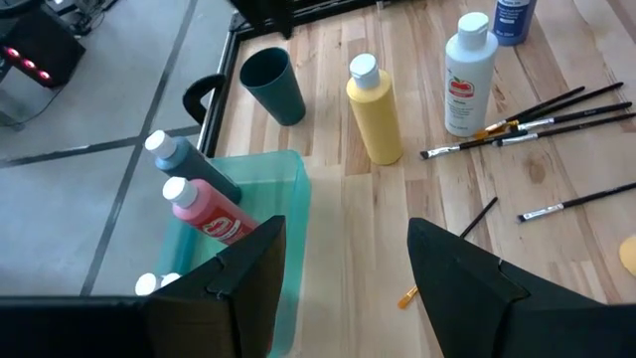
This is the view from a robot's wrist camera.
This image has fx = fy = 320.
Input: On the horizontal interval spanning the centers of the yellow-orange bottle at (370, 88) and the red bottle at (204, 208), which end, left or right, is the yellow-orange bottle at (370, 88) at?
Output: Right.
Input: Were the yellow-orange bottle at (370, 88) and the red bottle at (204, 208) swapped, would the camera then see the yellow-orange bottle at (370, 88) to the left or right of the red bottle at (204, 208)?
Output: Left.
